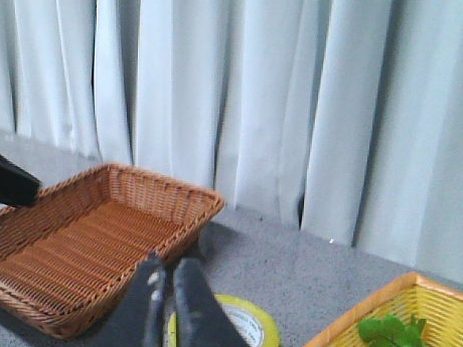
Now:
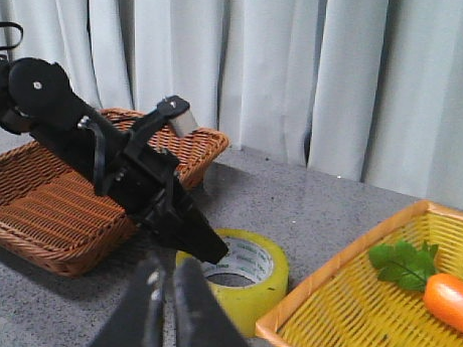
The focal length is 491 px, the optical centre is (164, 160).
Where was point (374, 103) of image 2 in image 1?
[365, 170]
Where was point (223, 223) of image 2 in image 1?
[217, 287]
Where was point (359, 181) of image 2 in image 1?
[351, 246]
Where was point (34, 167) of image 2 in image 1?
[33, 222]
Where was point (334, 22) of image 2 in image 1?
[327, 94]
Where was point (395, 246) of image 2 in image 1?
[383, 320]
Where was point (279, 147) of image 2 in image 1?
[273, 208]
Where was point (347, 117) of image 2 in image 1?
[339, 183]
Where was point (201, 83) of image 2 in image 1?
[199, 142]
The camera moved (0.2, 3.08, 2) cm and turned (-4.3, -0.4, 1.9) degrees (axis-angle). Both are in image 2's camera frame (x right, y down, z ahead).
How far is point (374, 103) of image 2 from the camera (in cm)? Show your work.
In image 1: (365, 170)
Lens distortion: small
With the camera's turn undone = (365, 170) rotated by (4.3, 0.4, -1.9) degrees = (369, 126)
Parallax in y = 126 - 103 = 23 px
Pixels from centre = 126 - 160 = -34 px
Depth = (focal length · move down - pixels from centre · move ahead) / parallax = (491 · 3.08 - (-34) · 2) / 23 = (1512.28 - (-68)) / 23 = 1580.28 / 23 = 68.7 cm
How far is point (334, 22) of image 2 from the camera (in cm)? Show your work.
In image 1: (327, 94)
Lens distortion: small
With the camera's turn undone = (327, 94) rotated by (4.3, 0.4, -1.9) degrees = (330, 50)
Parallax in y = 50 - 22 = 28 px
Pixels from centre = 50 - 160 = -110 px
Depth = (focal length · move down - pixels from centre · move ahead) / parallax = (491 · 3.08 - (-110) · 2) / 28 = (1512.28 - (-220)) / 28 = 1732.28 / 28 = 61.9 cm
